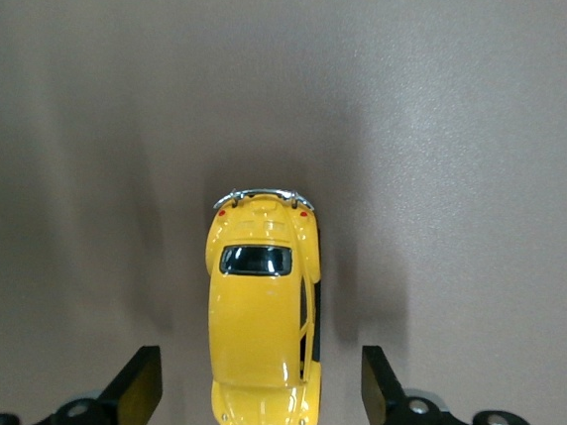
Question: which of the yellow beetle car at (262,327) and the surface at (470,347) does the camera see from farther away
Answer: the surface at (470,347)

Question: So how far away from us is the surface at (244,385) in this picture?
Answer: 14.6 cm

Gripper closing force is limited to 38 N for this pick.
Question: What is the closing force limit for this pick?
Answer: 38 N

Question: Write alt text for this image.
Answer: A yellow toy car seen from above on a plain grey surface, between two dark gripper fingers.

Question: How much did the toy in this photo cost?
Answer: Can't tell from the photo.

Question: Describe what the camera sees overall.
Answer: A glossy yellow toy car with a silver bumper and a dark window sits on a smooth grey surface, partly cut off by the bottom edge of the photo. Black gripper fingers reach in from the lower left and lower right. The rest of the surface is empty apart from soft shadows and reflections.

